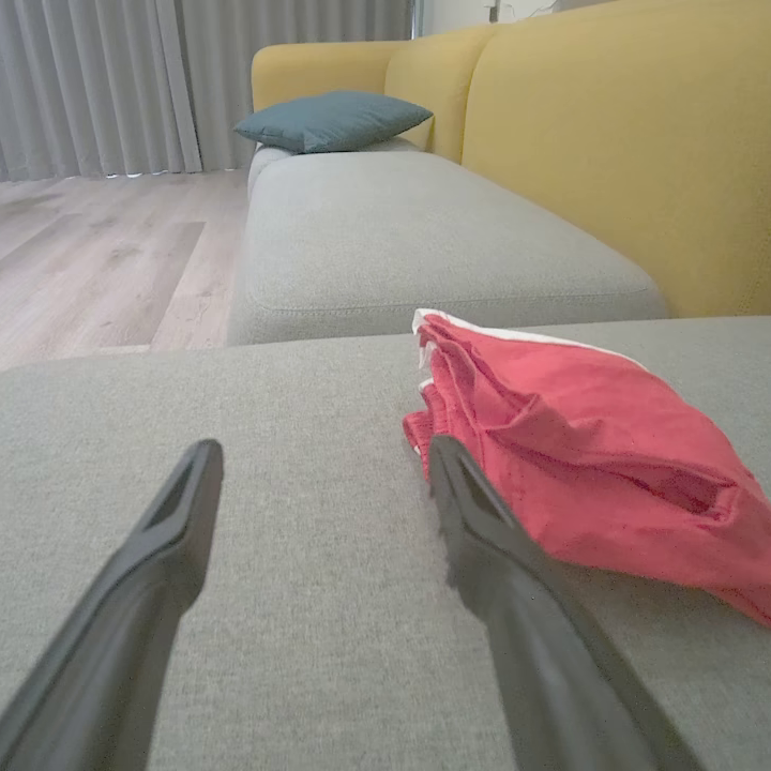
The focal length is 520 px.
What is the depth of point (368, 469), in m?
0.295
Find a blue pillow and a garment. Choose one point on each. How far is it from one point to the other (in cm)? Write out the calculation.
Blue pillow: at (338, 121), depth ≈ 155.8 cm
Garment: at (615, 469), depth ≈ 20.1 cm
Offset across the image ≈ 89.0 cm
Depth offset = 155.8 − 20.1 = 135.7 cm
Straight-line distance = √(offset across the image² + depth offset²) = √(89.0² + 135.7²) = 162.3 cm
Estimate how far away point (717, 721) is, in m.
0.182
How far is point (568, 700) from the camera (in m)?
0.056
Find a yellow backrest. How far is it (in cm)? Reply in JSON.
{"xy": [757, 137], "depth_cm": 55.6}
